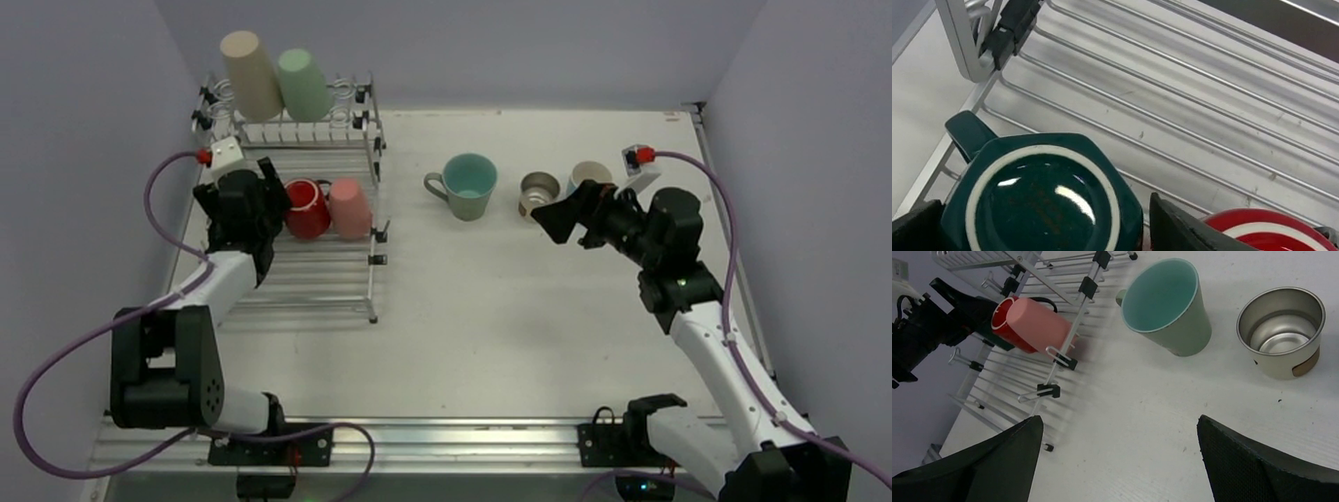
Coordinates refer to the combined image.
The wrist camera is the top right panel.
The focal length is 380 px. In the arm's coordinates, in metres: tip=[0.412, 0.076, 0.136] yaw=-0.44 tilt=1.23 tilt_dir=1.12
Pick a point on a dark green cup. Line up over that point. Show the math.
Dark green cup: at (1041, 212)
Where the gripper would land: (1045, 228)
Error right in the picture ≈ -0.002 m
Error up in the picture ≈ -0.003 m
Picture right, in the arm's axes = (cos(yaw), sin(yaw)) = (cos(-0.44), sin(-0.44)) = (0.905, -0.426)
Picture up, in the arm's axes = (-sin(yaw), cos(yaw)) = (0.426, 0.905)
Move = error right × picture right + error up × picture up = -0.002 × (0.905, -0.426) + (-0.003) × (0.426, 0.905) = (-0.003, -0.002) m
New position = tip + move = (0.412, 0.076) + (-0.003, -0.002) = (0.409, 0.074) m
Distance to move = √((-0.003)² + (-0.002)²) = 0.004 m
Lined up to begin with (within 0.02 m)? 0.004 < 0.02, so yes
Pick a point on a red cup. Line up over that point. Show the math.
Red cup: at (1279, 240)
Where the gripper would land: (1045, 228)
Error right in the picture ≈ 0.088 m
Error up in the picture ≈ -0.006 m
Picture right, in the arm's axes = (cos(yaw), sin(yaw)) = (cos(-0.44), sin(-0.44)) = (0.905, -0.426)
Picture up, in the arm's axes = (-sin(yaw), cos(yaw)) = (0.426, 0.905)
Move = error right × picture right + error up × picture up = 0.088 × (0.905, -0.426) + (-0.006) × (0.426, 0.905) = (0.077, -0.043) m
New position = tip + move = (0.412, 0.076) + (0.077, -0.043) = (0.489, 0.033) m
Distance to move = √(0.077² + (-0.043)²) = 0.088 m
Lined up to begin with (within 0.02 m)? 0.088 ≥ 0.02, so no
